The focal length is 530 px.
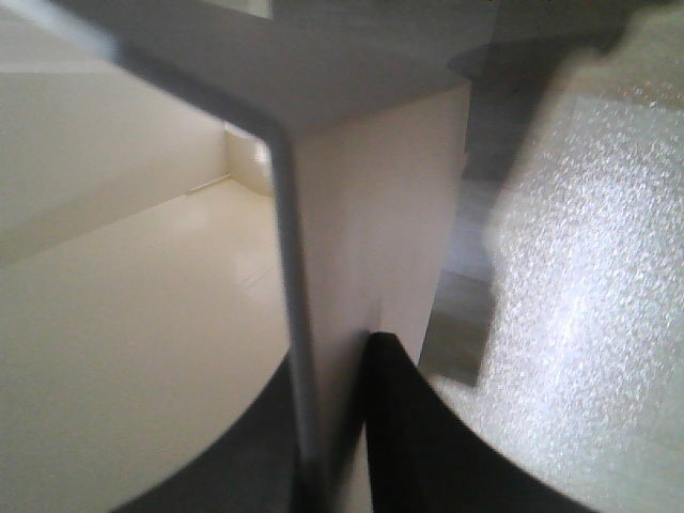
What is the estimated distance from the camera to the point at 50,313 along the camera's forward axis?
0.339 metres

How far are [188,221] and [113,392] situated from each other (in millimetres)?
334

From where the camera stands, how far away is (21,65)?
1.119ft

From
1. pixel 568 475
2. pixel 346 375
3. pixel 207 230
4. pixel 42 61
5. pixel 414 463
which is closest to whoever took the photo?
pixel 414 463

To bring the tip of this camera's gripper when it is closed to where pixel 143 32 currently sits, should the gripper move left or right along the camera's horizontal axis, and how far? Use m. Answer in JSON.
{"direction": "left", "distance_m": 0.026}

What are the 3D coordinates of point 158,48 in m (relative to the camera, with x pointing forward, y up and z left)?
(0.064, 0.023, 0.022)

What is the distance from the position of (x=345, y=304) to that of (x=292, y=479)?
0.027 meters

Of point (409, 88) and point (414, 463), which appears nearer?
point (414, 463)

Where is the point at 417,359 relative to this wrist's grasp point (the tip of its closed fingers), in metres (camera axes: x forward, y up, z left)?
(0.199, -0.043, -0.044)

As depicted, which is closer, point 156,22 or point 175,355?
point 156,22

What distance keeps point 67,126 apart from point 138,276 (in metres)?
0.130

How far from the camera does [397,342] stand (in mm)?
111

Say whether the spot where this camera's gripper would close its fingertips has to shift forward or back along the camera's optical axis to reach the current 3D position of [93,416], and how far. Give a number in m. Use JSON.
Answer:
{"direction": "forward", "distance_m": 0.134}

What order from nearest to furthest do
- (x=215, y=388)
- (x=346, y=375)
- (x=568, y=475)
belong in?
(x=346, y=375)
(x=215, y=388)
(x=568, y=475)

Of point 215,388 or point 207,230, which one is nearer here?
point 215,388

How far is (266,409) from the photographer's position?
84 mm

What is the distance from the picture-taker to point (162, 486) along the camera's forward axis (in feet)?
0.210

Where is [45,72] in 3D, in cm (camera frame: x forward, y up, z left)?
(36.4, 11.4, 20.4)

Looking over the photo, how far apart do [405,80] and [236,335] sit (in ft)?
0.765

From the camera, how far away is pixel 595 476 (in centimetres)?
78.6

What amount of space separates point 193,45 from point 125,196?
1.850ft

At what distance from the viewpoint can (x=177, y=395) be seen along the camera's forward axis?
0.278m

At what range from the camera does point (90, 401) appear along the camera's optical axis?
26.3 centimetres

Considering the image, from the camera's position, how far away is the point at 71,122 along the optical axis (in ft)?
1.365

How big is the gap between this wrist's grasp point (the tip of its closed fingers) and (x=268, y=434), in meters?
0.045

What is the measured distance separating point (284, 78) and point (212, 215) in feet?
1.440

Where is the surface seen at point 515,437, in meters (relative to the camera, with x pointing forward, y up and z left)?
(0.945, -0.353, -0.302)
